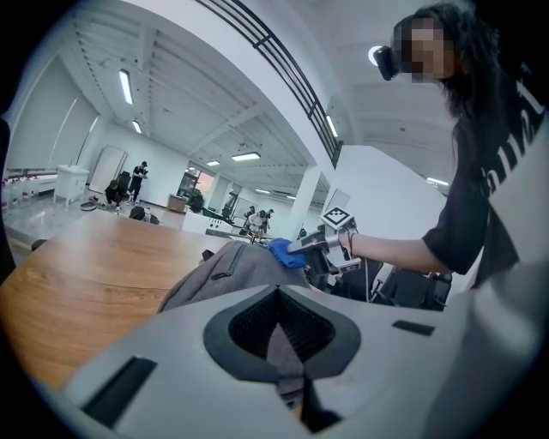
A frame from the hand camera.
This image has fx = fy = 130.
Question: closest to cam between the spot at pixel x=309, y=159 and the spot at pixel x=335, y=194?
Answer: the spot at pixel x=335, y=194

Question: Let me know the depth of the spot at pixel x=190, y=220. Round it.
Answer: about 347 centimetres

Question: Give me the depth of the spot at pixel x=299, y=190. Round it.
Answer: about 262 centimetres

